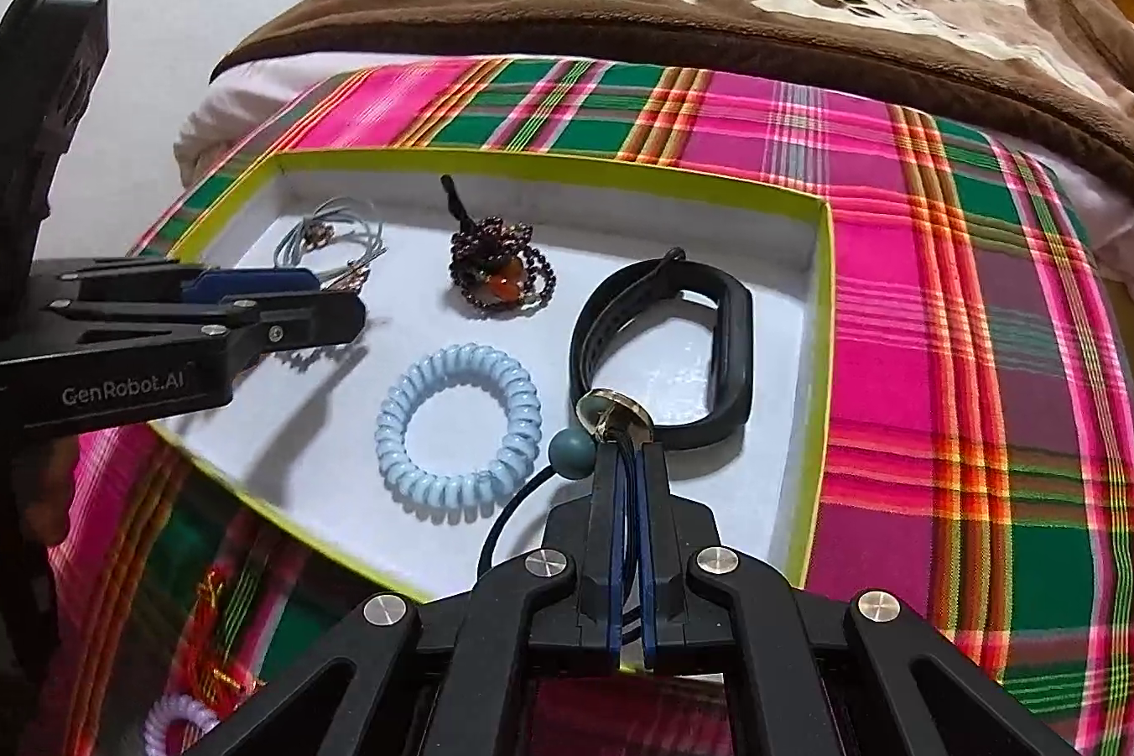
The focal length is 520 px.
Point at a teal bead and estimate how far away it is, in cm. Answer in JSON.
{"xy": [574, 446], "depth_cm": 12.4}
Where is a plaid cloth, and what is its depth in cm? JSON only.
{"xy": [985, 487], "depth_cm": 12.5}
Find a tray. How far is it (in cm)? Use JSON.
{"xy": [290, 446], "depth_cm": 14.7}
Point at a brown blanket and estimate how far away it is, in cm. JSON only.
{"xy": [1003, 41], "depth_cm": 59.5}
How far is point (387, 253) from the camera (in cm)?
20.3
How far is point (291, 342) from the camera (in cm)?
13.3
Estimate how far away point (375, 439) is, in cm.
14.9
